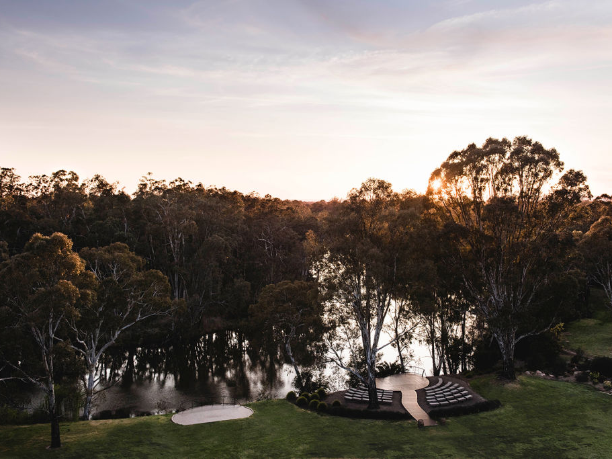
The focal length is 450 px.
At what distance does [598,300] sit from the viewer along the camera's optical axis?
6226cm

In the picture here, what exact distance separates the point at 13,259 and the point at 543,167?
3411 centimetres

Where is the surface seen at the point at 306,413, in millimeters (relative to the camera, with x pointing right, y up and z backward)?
(3, -12265, -29845)

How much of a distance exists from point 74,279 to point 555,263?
33.3m

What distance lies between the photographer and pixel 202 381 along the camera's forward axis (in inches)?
1652

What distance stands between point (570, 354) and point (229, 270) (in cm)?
4565

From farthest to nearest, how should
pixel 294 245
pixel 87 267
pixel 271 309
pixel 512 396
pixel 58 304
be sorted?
pixel 294 245 → pixel 87 267 → pixel 271 309 → pixel 512 396 → pixel 58 304

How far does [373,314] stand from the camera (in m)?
32.0

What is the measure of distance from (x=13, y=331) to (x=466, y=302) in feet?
117

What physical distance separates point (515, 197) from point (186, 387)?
104 feet

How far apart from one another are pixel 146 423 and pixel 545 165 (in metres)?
32.2

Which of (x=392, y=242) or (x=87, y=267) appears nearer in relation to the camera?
(x=392, y=242)

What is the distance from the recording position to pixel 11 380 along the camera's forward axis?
3716 cm

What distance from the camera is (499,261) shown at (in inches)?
1345

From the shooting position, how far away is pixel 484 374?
37226 mm

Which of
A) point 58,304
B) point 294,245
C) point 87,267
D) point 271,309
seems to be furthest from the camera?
point 294,245

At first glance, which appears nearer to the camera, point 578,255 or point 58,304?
point 58,304

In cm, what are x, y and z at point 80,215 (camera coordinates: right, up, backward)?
(-3358, 210, -6736)

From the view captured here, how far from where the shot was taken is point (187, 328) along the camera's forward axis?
57.7 metres

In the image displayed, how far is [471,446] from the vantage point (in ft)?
76.6

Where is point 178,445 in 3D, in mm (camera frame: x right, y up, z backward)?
(-6879, -11666, -24256)

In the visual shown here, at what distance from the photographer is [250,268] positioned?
2884 inches

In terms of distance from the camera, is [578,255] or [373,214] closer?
[373,214]
